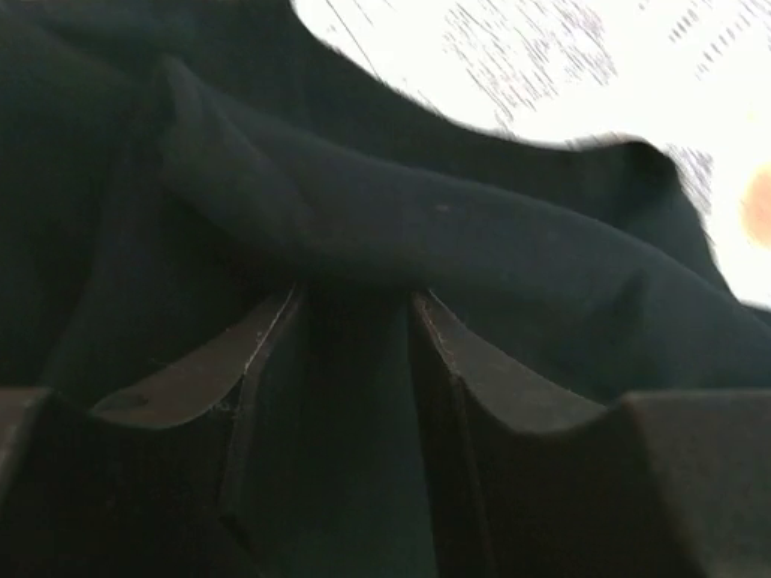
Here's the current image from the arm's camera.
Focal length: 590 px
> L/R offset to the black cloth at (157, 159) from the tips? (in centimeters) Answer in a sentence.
In the left-right direction, the black cloth at (157, 159) is displaced from the claw by 4.5 centimeters left.
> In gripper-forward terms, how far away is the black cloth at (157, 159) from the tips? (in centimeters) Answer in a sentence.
The approach depth from the fingertips to the black cloth at (157, 159) is about 1.5 centimeters.
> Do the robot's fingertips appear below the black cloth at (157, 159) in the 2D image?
Yes.
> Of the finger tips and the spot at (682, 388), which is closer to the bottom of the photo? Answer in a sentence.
The spot at (682, 388) is nearer the bottom of the photo than the finger tips.
